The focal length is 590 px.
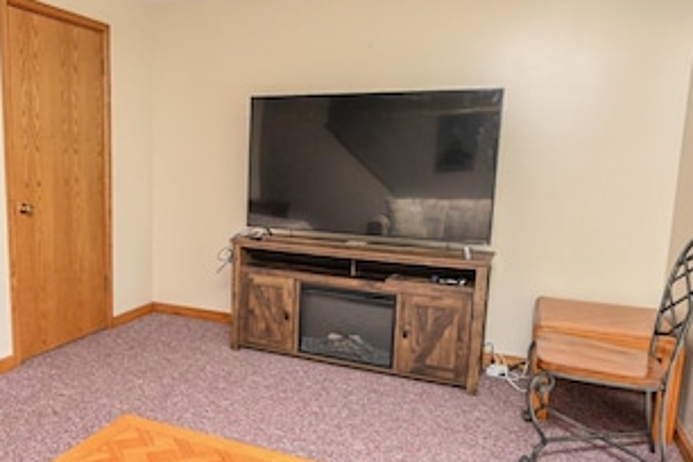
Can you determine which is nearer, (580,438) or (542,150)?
(580,438)

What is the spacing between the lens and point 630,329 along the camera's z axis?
308 centimetres

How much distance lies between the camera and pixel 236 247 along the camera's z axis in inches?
146

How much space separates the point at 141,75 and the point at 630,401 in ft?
12.0

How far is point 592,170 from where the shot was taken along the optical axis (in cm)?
364

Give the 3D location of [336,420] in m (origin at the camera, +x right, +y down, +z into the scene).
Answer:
(-0.08, 0.92, 2.87)

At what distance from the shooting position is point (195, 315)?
14.4ft

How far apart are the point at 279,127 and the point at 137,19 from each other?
4.65 feet

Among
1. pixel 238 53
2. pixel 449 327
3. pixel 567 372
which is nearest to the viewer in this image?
pixel 567 372

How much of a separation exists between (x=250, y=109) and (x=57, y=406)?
227 centimetres

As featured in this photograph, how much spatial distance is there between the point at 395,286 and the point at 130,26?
258cm

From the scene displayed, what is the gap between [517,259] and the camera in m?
3.79

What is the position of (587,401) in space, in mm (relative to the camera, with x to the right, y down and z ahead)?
(1199, 901, 3402)

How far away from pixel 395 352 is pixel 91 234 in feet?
6.96

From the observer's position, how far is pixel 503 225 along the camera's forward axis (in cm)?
379

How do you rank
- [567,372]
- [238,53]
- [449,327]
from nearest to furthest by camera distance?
[567,372] < [449,327] < [238,53]

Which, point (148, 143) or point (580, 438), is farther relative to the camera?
point (148, 143)

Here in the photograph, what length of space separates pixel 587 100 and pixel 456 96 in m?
0.73

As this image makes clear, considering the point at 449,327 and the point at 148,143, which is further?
the point at 148,143

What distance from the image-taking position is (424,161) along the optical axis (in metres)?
3.53

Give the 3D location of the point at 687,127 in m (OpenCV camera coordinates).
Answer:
(1.65, -0.52, 3.43)

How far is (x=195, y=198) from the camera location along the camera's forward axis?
4288 mm

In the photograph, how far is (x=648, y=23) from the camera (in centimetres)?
349
